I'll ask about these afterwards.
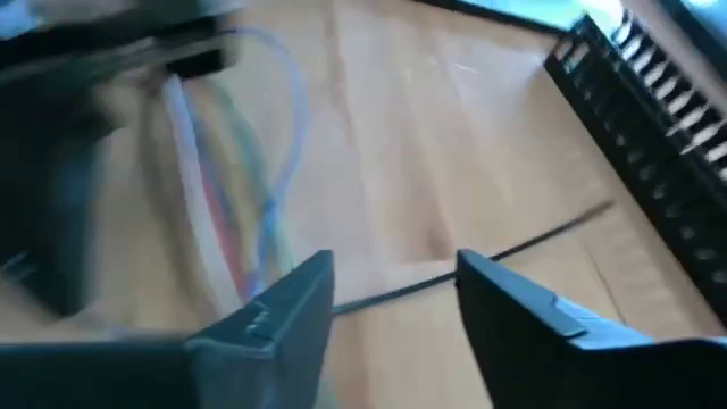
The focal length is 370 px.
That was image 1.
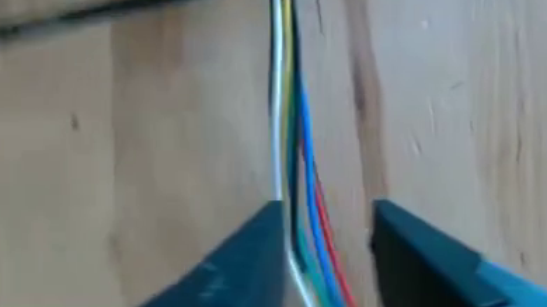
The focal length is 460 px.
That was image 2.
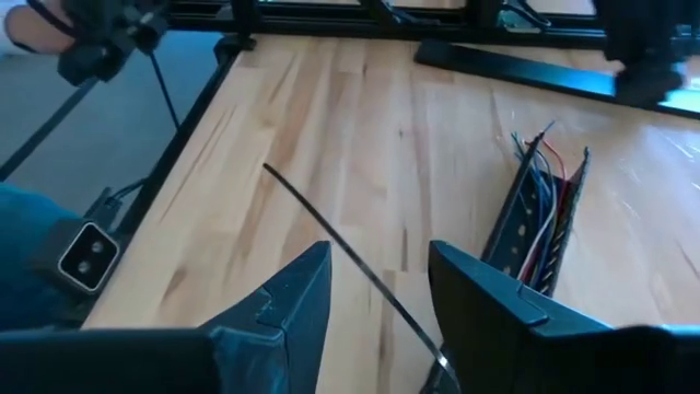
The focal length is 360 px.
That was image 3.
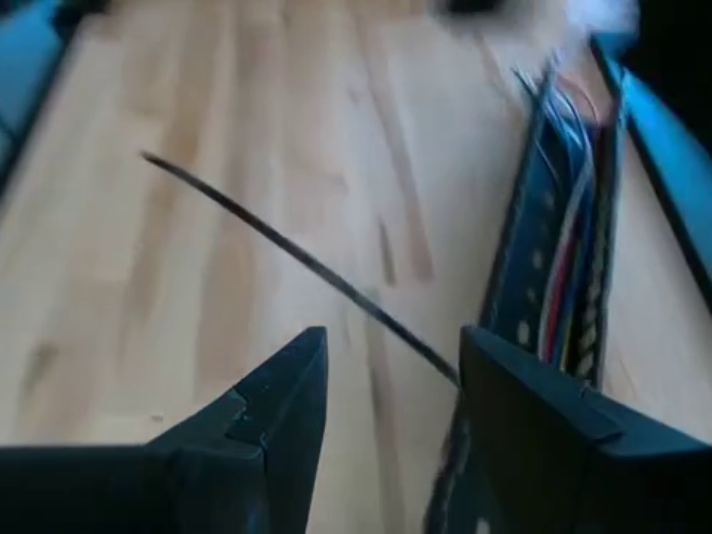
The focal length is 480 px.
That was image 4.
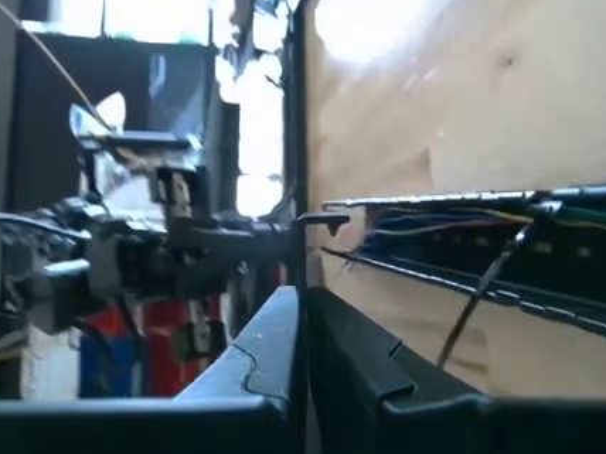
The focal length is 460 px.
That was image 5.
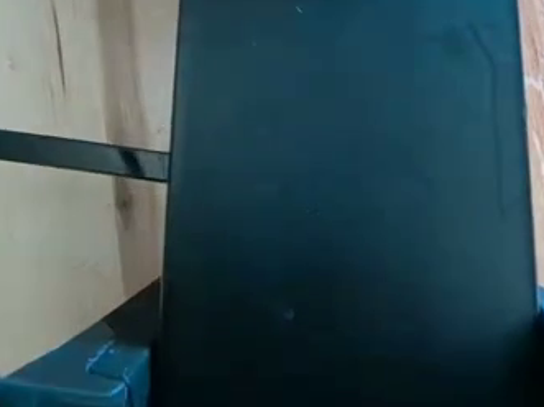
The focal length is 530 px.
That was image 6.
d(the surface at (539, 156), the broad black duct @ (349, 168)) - 8.0 centimetres
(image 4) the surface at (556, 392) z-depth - 7.2 centimetres
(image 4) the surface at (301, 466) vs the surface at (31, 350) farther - the surface at (31, 350)
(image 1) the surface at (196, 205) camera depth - 18.5 centimetres
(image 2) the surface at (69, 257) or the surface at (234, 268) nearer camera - the surface at (234, 268)
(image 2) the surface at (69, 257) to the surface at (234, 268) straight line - 11.8 centimetres
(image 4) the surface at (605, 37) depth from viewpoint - 41.0 centimetres
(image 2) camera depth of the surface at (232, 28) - 17.5 centimetres
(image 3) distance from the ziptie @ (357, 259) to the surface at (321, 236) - 4.1 centimetres
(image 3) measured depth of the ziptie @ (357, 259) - 31.1 centimetres
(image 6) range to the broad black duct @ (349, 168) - 7.1 centimetres
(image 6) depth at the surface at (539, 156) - 12.8 centimetres
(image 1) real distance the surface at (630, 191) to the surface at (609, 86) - 7.5 centimetres
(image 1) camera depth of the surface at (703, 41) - 34.6 centimetres
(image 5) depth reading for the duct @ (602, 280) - 21.5 centimetres
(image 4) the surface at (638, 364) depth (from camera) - 24.2 centimetres
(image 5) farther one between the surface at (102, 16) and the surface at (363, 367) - the surface at (102, 16)
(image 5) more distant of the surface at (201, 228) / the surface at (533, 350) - the surface at (201, 228)
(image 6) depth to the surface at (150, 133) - 12.9 centimetres
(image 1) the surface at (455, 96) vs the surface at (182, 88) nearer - the surface at (182, 88)
